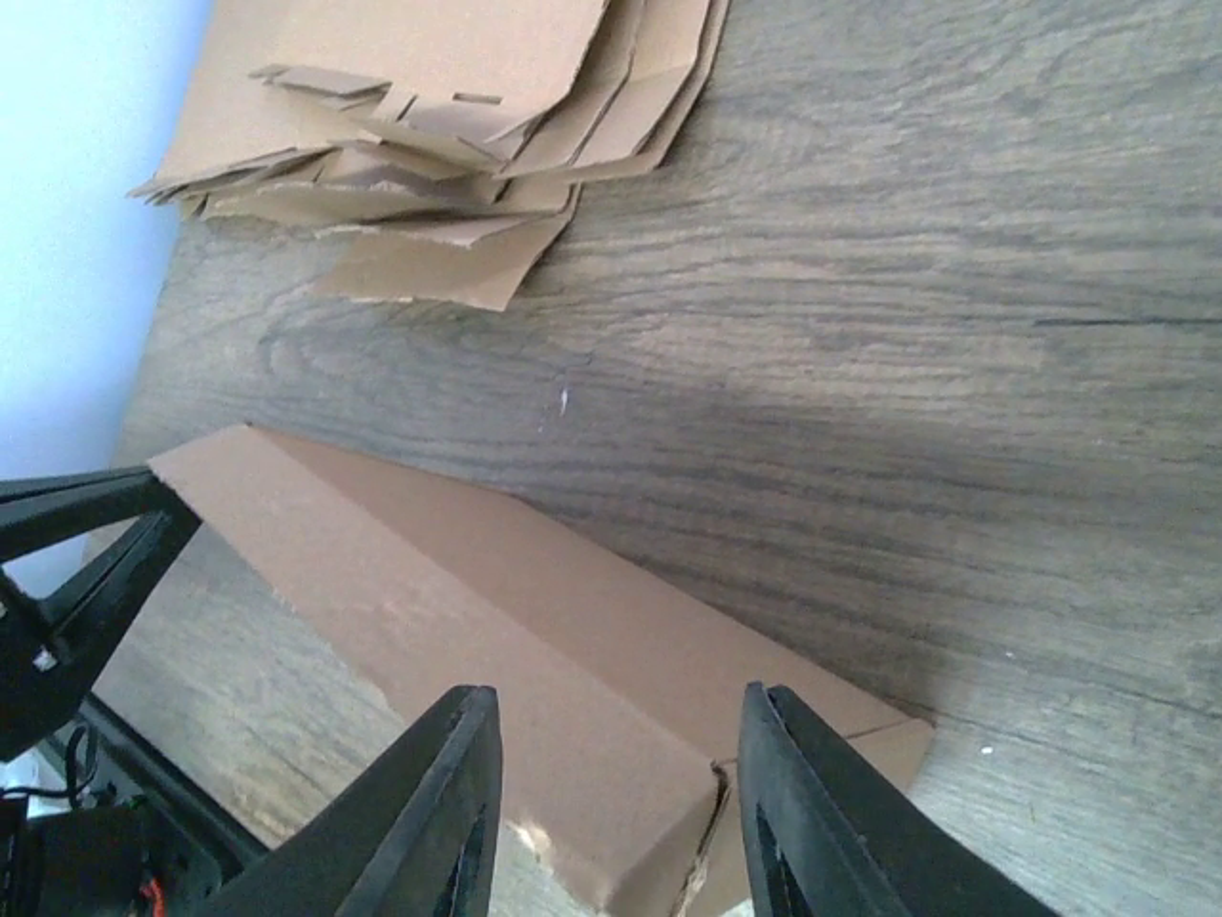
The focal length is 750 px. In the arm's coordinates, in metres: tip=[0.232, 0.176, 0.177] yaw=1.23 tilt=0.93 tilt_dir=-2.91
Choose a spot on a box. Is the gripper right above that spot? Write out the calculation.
Box: pixel (434, 581)
Spot straight below the gripper: (940, 706)
Error right in the picture ≈ -0.074 m
Error up in the picture ≈ 0.028 m
Picture right, in the arm's axes = (cos(yaw), sin(yaw)) = (cos(1.23), sin(1.23)) = (0.334, 0.942)
Picture up, in the arm's axes = (-sin(yaw), cos(yaw)) = (-0.942, 0.334)
Move = error right * picture right + error up * picture up = -0.074 * (0.334, 0.942) + 0.028 * (-0.942, 0.334) = (-0.051, -0.060) m
Target = tip + move = (0.232, 0.176) + (-0.051, -0.060) = (0.181, 0.116) m
Length of the move = sqrt((-0.051)^2 + (-0.060)^2) = 0.079 m
Lined up (within 0.02 m)? 0.079 >= 0.02, so no
